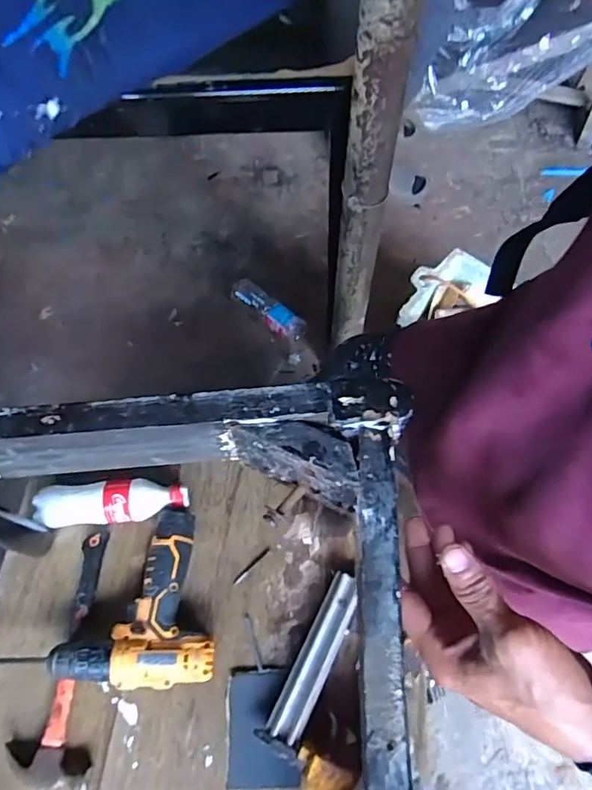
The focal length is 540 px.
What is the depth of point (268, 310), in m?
1.404
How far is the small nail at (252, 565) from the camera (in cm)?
71.4
